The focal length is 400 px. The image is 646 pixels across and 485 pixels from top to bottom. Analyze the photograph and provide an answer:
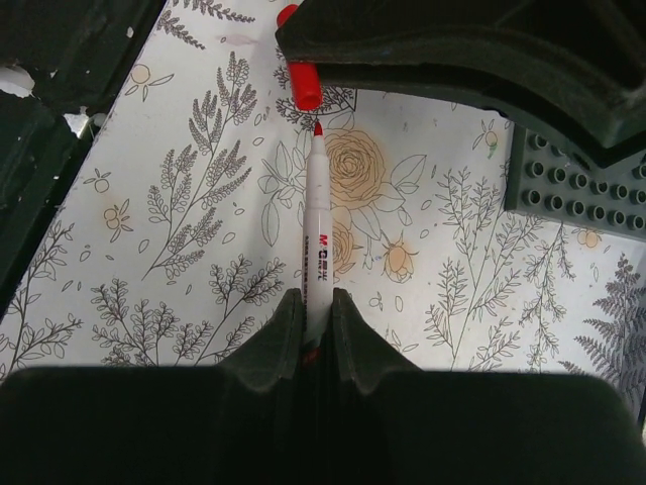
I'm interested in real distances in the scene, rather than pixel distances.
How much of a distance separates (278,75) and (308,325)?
13.7 cm

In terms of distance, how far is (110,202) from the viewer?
0.558 feet

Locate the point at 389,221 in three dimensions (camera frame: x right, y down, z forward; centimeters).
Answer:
(3.4, -1.3, 20.7)

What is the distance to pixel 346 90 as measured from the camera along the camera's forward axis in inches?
7.88

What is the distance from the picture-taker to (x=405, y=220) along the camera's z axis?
0.686ft

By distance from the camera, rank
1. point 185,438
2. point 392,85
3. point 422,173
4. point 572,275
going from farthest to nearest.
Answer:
point 572,275 → point 422,173 → point 392,85 → point 185,438

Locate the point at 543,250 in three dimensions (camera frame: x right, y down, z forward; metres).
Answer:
(0.131, 0.002, 0.234)

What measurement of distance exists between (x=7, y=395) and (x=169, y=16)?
191mm

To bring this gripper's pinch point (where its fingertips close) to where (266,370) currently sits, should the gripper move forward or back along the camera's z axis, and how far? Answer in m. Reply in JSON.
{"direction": "back", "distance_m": 0.076}

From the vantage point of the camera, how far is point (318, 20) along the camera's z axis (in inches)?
5.46

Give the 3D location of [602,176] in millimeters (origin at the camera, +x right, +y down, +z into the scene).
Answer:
(82, -21, 116)

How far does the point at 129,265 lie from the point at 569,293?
0.25 meters

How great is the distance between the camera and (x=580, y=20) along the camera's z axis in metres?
0.08

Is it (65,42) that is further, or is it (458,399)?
(65,42)

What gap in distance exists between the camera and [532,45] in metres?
0.09

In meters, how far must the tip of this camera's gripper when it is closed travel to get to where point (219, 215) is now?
0.07

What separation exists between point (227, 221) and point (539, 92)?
0.435ft

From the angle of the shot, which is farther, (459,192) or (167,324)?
(459,192)

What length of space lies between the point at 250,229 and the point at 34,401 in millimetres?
158

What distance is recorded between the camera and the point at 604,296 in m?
0.25

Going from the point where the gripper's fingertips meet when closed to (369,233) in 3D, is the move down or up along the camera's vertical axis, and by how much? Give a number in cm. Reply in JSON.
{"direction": "up", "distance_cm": 2.6}

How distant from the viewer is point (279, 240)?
0.19 m

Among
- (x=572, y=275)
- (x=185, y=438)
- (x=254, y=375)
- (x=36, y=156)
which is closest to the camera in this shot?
(x=185, y=438)

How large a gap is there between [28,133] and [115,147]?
0.03m

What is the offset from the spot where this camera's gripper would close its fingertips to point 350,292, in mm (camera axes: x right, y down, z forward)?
(15, 4, 51)

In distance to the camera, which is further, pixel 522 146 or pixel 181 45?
pixel 522 146

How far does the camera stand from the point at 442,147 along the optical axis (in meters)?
0.21
